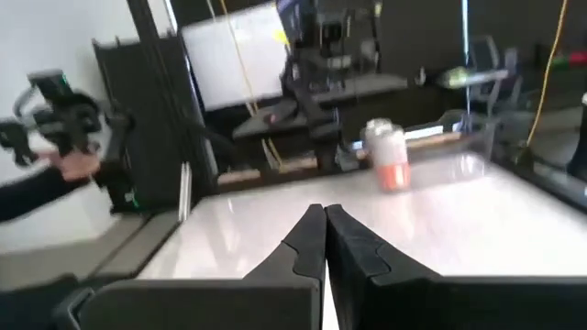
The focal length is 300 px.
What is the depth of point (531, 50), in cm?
268.8
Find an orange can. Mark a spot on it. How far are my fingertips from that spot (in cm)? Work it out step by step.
Where the fingertips would meet: pixel (328, 216), depth: about 10.9 cm
Orange can: pixel (390, 157), depth: about 61.0 cm
Ahead = object depth - fingertip depth = 61.0 - 10.9 = 50.1 cm
Right of the fingertips: about 17.6 cm
Down from the fingertips: about -3.7 cm
Distance = sqrt(ahead^2 + right^2 + down^2) = sqrt(50.1^2 + 17.6^2 + (-3.7)^2) = 53.2 cm
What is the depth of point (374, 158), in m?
0.633
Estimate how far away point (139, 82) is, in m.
2.563
